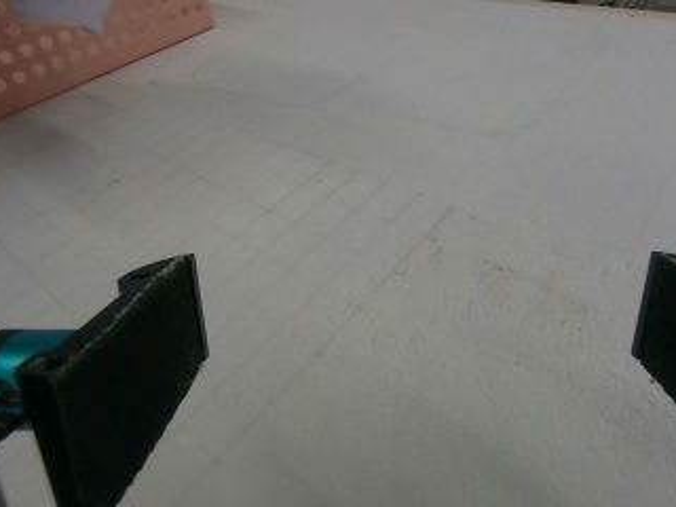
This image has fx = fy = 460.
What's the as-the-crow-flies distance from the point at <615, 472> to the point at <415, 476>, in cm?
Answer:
about 5.6 cm
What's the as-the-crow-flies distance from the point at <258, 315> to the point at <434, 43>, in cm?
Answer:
about 27.2 cm
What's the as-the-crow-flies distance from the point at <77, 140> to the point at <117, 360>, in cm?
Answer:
about 31.2 cm
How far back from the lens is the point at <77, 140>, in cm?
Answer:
about 32.6 cm
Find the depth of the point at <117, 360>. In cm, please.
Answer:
about 6.7 cm
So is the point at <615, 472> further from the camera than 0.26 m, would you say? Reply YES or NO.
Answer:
NO
